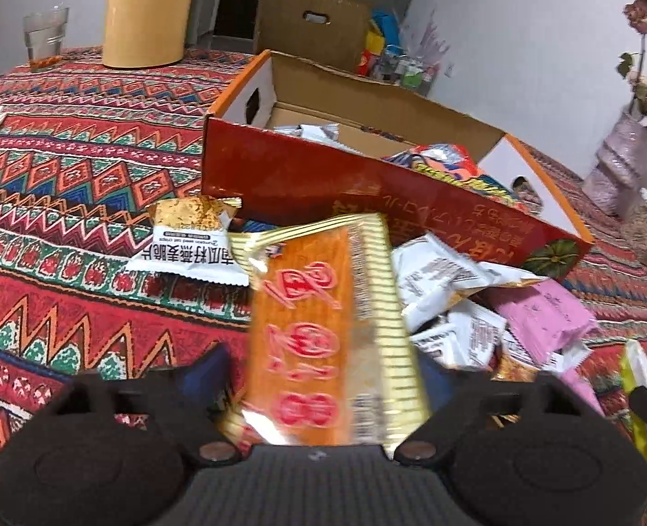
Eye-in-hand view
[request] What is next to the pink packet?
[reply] White snack packets are next to the pink packet.
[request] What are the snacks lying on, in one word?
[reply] Tablecloth
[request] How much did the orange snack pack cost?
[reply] I can't tell its price from the photo.
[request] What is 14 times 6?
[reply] 14 times 6 is 84.
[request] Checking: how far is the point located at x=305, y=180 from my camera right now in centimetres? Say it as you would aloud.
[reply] Twenty centimetres.
